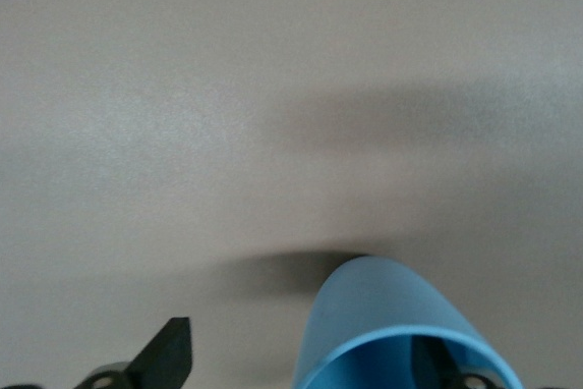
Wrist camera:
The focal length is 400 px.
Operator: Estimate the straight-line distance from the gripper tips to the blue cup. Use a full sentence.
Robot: The gap between the jaw tips and the blue cup is about 0.04 m.
